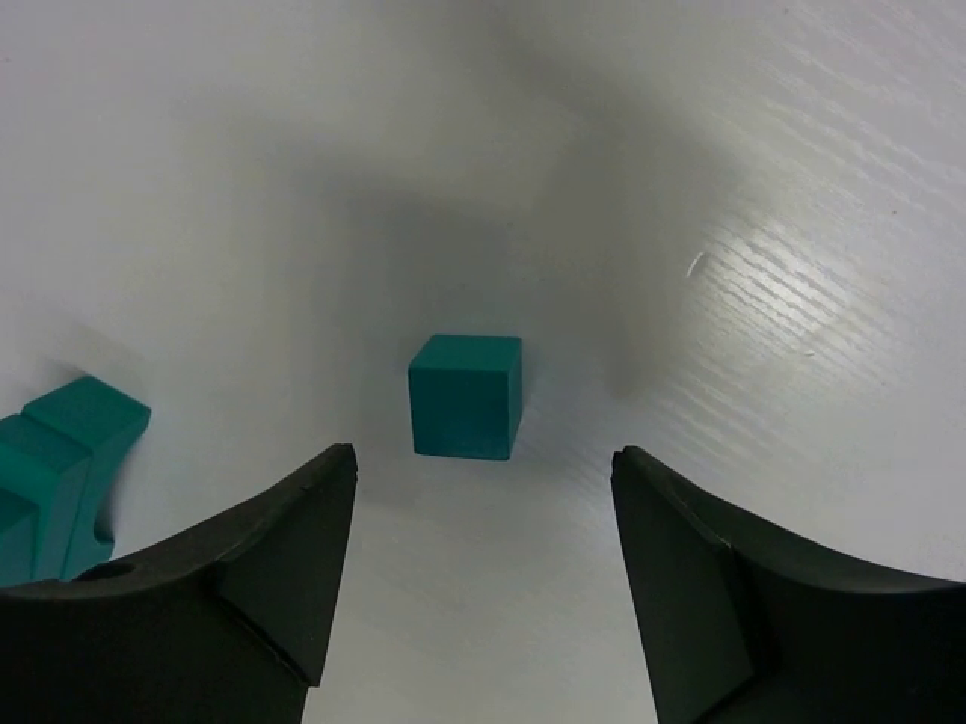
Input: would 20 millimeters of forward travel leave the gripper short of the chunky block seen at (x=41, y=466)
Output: no
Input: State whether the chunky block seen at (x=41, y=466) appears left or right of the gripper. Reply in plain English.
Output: left
